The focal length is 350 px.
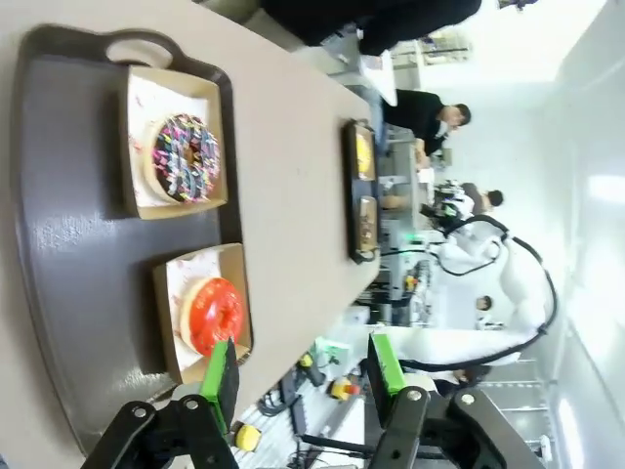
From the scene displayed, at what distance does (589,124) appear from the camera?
2607mm

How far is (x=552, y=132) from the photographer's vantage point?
12.128 feet

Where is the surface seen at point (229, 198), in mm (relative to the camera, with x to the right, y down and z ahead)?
(-105, -51, 438)

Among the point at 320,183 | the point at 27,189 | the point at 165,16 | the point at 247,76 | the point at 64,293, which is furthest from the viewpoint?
the point at 320,183

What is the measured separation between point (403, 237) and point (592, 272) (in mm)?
2172

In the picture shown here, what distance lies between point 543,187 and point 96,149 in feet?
16.762

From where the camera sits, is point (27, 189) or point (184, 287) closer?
point (27, 189)

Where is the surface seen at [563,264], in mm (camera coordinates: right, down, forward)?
(3274, 331, 3756)

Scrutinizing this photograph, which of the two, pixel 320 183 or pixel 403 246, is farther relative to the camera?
pixel 403 246

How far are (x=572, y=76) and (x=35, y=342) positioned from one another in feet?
14.361

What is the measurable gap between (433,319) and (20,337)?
2.705 metres

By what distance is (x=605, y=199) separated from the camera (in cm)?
242.2

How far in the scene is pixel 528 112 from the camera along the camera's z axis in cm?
389.0

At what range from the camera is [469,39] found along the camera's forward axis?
11.880ft

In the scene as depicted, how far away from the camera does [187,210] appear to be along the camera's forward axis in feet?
1.200

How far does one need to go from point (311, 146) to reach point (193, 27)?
36.7 centimetres

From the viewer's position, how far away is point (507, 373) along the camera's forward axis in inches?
174.49

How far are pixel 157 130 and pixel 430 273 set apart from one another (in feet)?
10.034

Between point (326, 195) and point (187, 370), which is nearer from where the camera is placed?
point (187, 370)

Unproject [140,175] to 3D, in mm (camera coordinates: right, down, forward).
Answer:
(-168, -62, 314)

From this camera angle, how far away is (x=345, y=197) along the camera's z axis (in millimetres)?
896

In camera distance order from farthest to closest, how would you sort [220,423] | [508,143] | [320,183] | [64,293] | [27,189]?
1. [508,143]
2. [320,183]
3. [64,293]
4. [27,189]
5. [220,423]

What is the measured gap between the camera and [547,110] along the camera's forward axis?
12.205 ft
